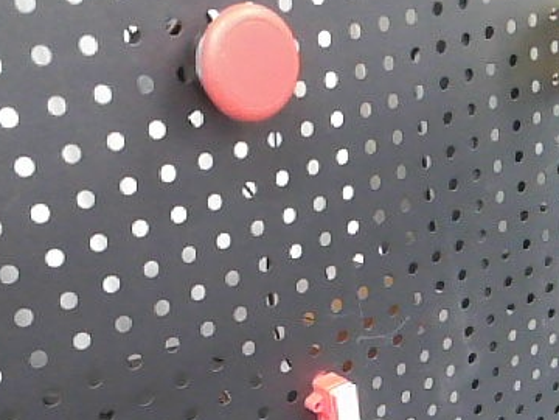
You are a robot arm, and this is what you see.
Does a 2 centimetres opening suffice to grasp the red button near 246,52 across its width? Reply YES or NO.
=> NO.
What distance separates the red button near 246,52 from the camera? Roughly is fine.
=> Approximately 26 centimetres.
